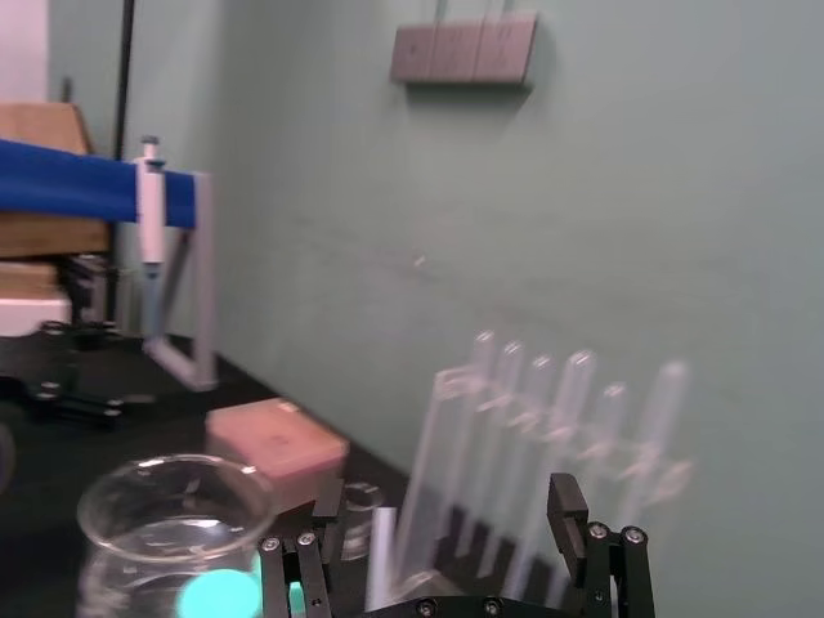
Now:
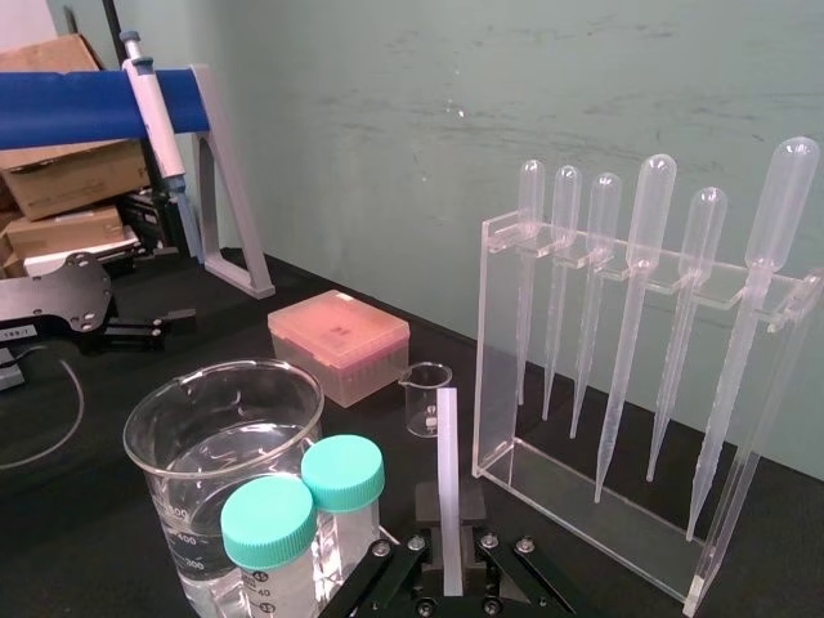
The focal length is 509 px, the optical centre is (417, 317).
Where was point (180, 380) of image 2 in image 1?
[137, 463]
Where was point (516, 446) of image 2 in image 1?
[434, 577]
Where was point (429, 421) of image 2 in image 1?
[349, 544]
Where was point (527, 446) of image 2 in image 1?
[443, 578]
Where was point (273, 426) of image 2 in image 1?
[217, 524]
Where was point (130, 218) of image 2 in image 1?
[65, 278]
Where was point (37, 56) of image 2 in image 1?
[27, 117]
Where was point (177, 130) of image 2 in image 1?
[166, 224]
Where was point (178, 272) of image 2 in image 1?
[120, 349]
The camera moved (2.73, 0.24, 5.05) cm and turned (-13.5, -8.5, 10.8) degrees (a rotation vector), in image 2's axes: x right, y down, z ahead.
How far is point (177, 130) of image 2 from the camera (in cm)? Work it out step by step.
In image 1: (166, 224)
Lens distortion: small
Without the rotation = (166, 224) rotated by (13.5, 8.5, -10.8) degrees = (218, 146)
Parallax in x = 218 - 177 = 41 px
Pixels from centre = 218 - 417 = -199 px
Depth = (focal length * move right - pixels from centre * move ahead) / parallax = (509 * 2.73 - (-199) * 5.05) / 41 = (1389.57 - (-1004.95)) / 41 = 2394.52 / 41 = 58.4 cm
